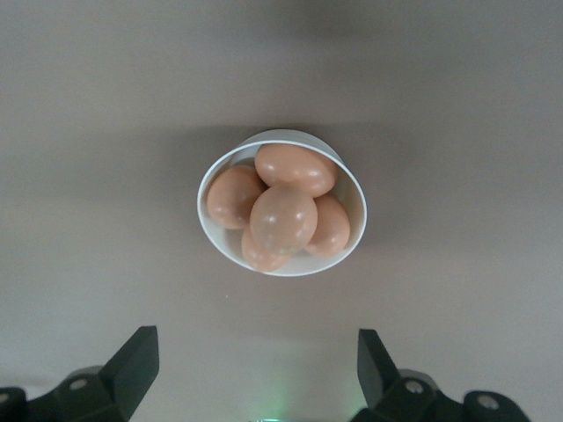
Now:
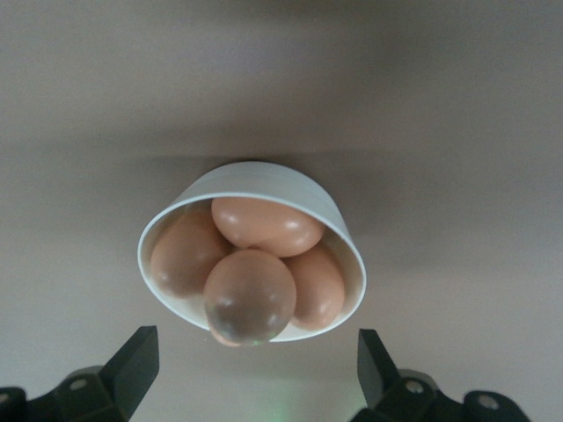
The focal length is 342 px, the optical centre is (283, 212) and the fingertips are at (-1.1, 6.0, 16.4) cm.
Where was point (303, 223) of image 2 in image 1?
[322, 172]
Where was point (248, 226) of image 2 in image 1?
[283, 168]
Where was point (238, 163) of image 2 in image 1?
[274, 130]
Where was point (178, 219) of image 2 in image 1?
[228, 169]
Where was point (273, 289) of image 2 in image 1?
[303, 210]
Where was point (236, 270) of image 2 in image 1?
[275, 197]
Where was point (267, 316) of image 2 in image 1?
[296, 229]
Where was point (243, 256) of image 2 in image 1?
[280, 189]
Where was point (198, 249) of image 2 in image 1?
[244, 190]
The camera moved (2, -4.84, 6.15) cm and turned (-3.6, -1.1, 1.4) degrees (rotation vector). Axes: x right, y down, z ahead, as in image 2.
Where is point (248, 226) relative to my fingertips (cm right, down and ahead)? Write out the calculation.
Same point in image 1: (283, 168)
Lens distortion: small
With the camera's turn undone = (283, 168) rotated by (3.6, 1.1, -1.4) degrees = (288, 146)
Parallax in y = 146 - 226 = -80 px
Pixels from centre = 146 - 212 = -66 px
Depth = (focal length × move down - pixels from centre × move ahead) / parallax = (342 × (-4.84) - (-66) × 6.15) / (-80) = (-1655.28 - (-405.9)) / (-80) = -1249.38 / (-80) = 15.6 cm
Right of the camera = (x - centre x) × depth / focal length = (248 - 283) × 15.6 / 342 = -1.6 cm
Down from the camera = (y - centre y) × depth / focal length = (226 - 212) × 15.6 / 342 = 0.6 cm
From the fingertips = (right, down, depth) - fingertips = (-1.6, 0.6, 15.6) - (-1.1, 6.0, 16.4) = (-0.5, -5.4, -0.8) cm
Between the fingers? no
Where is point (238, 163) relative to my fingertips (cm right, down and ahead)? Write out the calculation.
Same point in image 1: (274, 130)
Lens distortion: small
With the camera's turn undone = (274, 130) rotated by (3.6, 1.1, -1.4) degrees = (278, 107)
Parallax in y = 107 - 163 = -56 px
Pixels from centre = 107 - 212 = -105 px
Depth = (focal length × move down - pixels from centre × move ahead) / parallax = (342 × (-4.84) - (-105) × 6.15) / (-56) = (-1655.28 - (-645.75)) / (-56) = -1009.53 / (-56) = 18.0 cm
Right of the camera = (x - centre x) × depth / focal length = (238 - 283) × 18.0 / 342 = -2.4 cm
Down from the camera = (y - centre y) × depth / focal length = (163 - 212) × 18.0 / 342 = -2.6 cm
From the fingertips = (right, down, depth) - fingertips = (-2.4, -2.6, 18.0) - (-1.1, 6.0, 16.4) = (-1.3, -8.6, 1.6) cm
Between the fingers? no
